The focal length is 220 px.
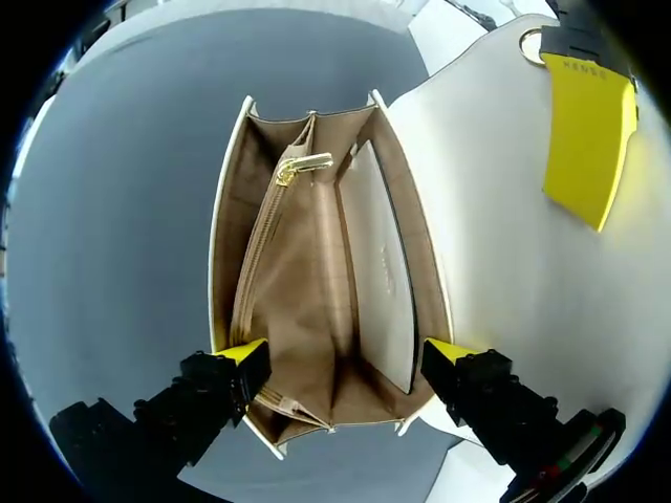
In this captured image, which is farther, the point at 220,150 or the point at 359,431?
the point at 359,431

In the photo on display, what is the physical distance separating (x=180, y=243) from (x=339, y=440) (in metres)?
0.275

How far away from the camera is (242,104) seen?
0.185 meters

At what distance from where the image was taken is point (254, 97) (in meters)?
0.190

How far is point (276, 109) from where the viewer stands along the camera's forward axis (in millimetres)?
199

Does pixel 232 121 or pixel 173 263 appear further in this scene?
pixel 232 121

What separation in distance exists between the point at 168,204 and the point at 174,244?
1.61 inches

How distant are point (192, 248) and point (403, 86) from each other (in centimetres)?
36.8

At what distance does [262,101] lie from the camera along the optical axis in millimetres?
193

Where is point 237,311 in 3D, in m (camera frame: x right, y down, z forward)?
(-0.049, 0.023, 0.089)

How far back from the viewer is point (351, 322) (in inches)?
6.63

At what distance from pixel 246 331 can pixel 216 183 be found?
0.156 metres

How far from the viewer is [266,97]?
0.195 meters

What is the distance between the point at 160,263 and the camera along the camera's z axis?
15.4cm

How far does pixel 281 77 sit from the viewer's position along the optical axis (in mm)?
201

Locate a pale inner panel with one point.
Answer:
(379, 271)

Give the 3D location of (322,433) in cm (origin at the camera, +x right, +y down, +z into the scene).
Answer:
(-2.8, 19.7, 19.6)

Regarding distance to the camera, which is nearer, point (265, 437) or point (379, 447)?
point (265, 437)
